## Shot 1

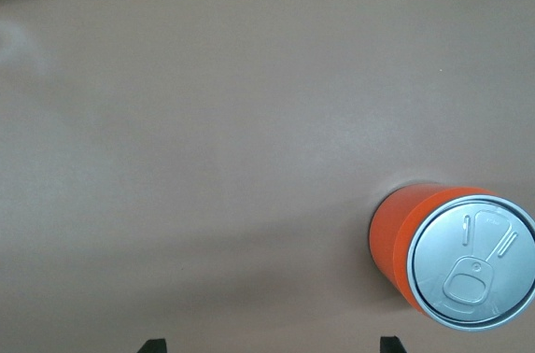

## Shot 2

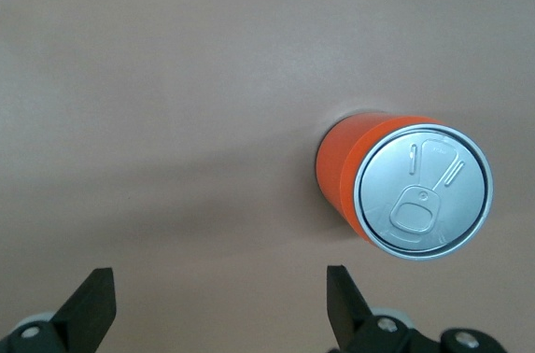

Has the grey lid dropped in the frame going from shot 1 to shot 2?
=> no
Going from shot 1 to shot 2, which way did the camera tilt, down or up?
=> down
